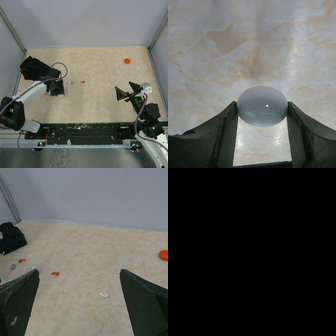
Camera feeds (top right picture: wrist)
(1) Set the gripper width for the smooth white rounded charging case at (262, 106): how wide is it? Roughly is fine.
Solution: Roughly 5 centimeters
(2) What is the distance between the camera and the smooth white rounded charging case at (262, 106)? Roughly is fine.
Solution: Roughly 12 centimeters
